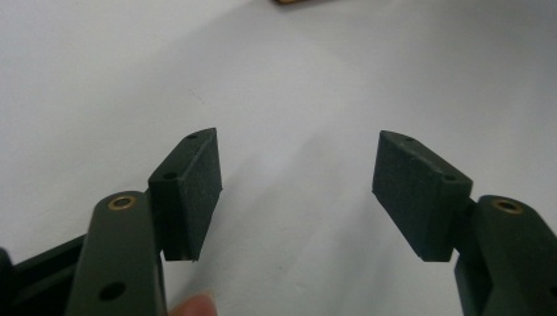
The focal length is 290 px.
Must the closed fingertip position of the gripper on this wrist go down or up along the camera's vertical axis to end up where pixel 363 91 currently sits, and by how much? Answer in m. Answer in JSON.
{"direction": "up", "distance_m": 0.033}

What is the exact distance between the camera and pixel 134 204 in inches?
2.67

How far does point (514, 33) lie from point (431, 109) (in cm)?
11.2

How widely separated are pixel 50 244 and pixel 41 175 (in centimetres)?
2.9

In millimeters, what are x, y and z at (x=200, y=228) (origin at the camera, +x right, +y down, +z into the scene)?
(-22, 20, 81)

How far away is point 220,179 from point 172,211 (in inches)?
1.73

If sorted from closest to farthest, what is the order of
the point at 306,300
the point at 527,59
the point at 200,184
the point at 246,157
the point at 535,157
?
the point at 200,184 < the point at 306,300 < the point at 246,157 < the point at 535,157 < the point at 527,59

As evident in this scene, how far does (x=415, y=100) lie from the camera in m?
0.163

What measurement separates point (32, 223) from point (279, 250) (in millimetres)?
94

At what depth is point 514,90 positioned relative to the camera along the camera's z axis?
0.178 meters

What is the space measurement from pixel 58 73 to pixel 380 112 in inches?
6.47

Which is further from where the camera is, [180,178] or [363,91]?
[363,91]

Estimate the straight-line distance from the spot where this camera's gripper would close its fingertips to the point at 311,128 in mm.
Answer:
39

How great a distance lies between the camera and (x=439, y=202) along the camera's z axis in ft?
0.246

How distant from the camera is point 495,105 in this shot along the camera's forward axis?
17.0cm

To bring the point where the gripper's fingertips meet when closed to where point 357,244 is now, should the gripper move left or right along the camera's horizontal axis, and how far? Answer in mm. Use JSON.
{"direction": "right", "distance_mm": 28}

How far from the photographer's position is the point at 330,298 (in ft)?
0.354

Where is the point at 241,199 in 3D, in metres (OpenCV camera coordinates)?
(-0.016, 0.017, 0.121)

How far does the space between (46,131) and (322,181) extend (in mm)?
124

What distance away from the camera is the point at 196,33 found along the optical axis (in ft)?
0.537

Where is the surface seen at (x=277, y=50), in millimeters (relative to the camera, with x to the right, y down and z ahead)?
(-1, -63, 166)

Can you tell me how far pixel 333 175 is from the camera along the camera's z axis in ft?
0.436

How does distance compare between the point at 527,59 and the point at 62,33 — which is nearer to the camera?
the point at 62,33

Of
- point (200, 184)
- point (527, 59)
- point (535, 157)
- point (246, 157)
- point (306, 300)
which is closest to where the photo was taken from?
point (200, 184)

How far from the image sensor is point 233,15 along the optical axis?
0.574ft

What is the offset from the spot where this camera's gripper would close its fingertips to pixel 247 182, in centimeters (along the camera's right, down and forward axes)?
(-1.8, 1.5, 1.8)

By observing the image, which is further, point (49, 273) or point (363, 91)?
point (363, 91)
